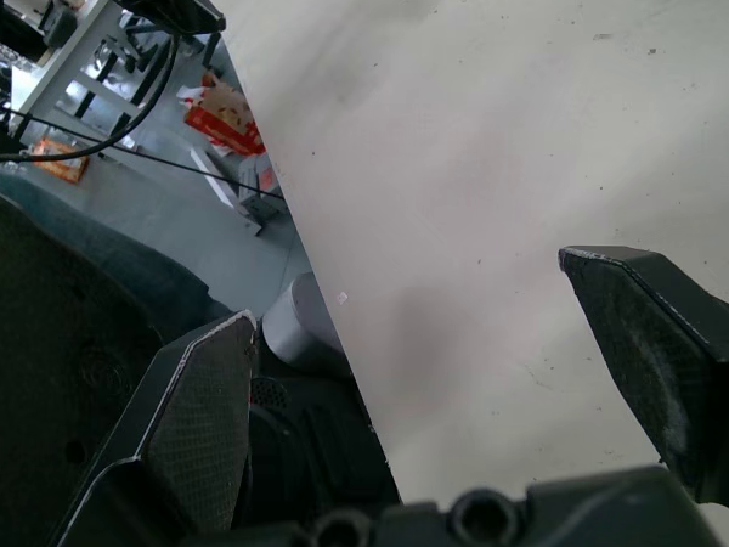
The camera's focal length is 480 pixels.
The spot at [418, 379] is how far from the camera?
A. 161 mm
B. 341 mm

A. 161 mm

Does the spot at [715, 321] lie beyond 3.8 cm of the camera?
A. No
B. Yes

B. Yes

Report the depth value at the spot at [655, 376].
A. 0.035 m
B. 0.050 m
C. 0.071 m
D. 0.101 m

C. 0.071 m

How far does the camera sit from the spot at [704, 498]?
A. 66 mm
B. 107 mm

A. 66 mm

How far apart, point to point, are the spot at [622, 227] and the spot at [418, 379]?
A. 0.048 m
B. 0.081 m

B. 0.081 m

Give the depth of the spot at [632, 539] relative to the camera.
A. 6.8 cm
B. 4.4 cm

B. 4.4 cm

